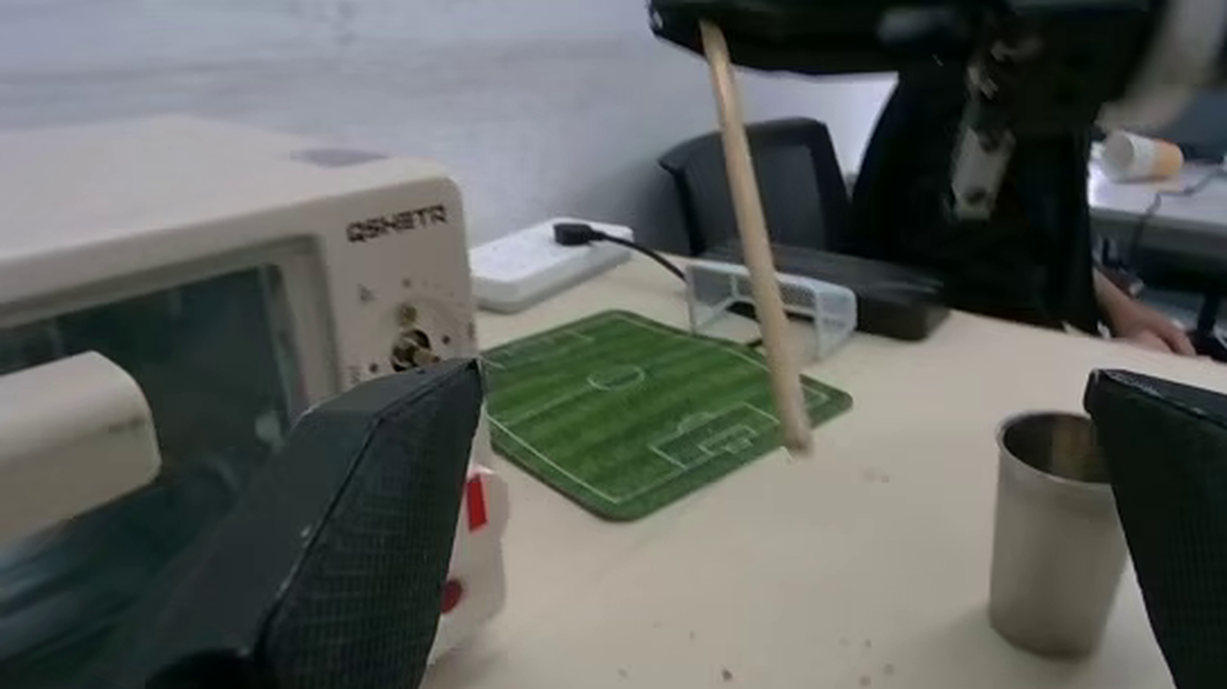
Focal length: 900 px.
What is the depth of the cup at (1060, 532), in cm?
35.3
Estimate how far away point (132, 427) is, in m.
0.18
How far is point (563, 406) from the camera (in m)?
0.54
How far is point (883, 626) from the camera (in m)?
0.36
